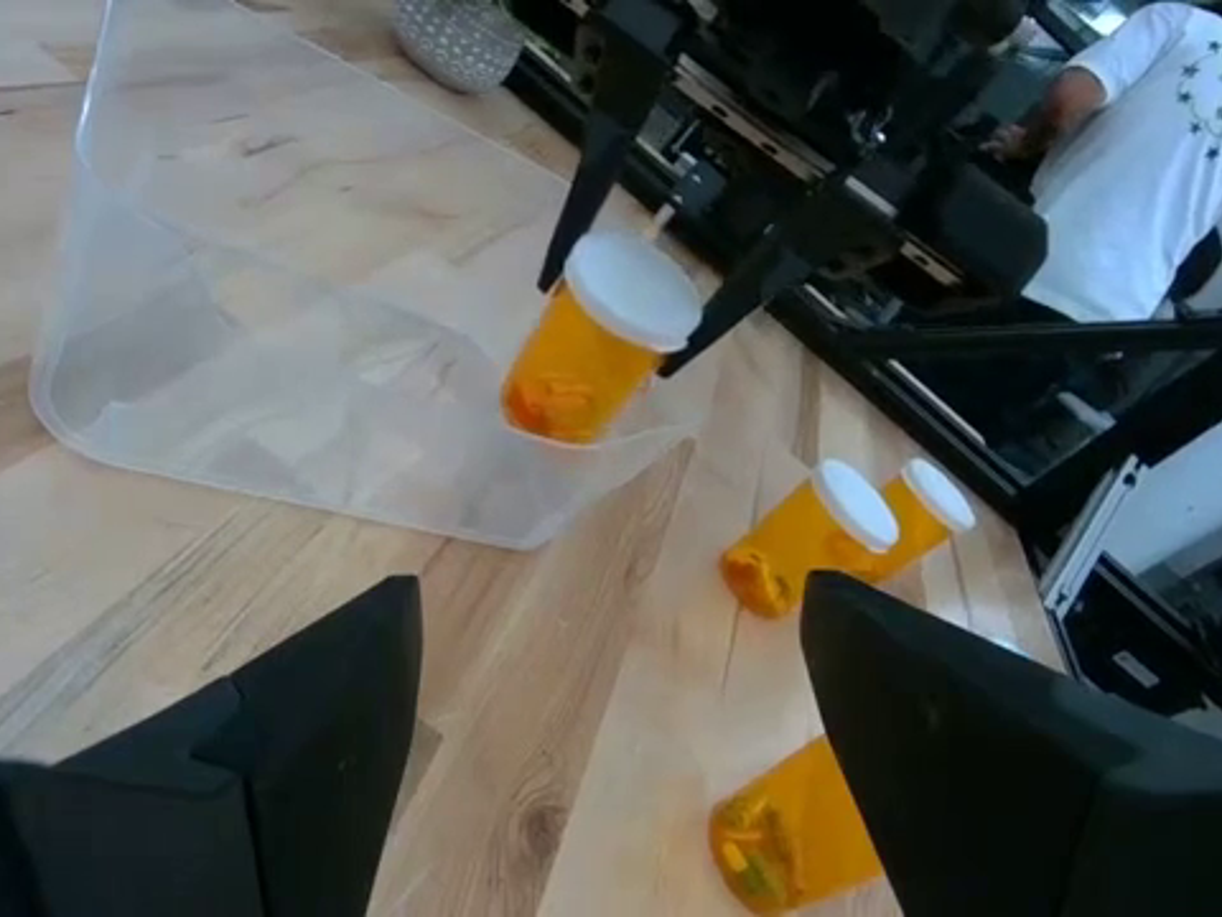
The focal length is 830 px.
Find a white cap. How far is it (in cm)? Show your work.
Pixel: (632, 289)
Edge pixels: (572, 258), (699, 321)
Apparent span = √((699 - 572)² + (321 - 258)²) = 142 px
Real span ≈ 4.4 cm
Depth = focal length · real span / apparent span = 830 · 4.4 / 142 = 25.7 cm
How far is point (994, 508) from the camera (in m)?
0.73
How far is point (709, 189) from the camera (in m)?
0.71
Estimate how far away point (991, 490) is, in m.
0.73
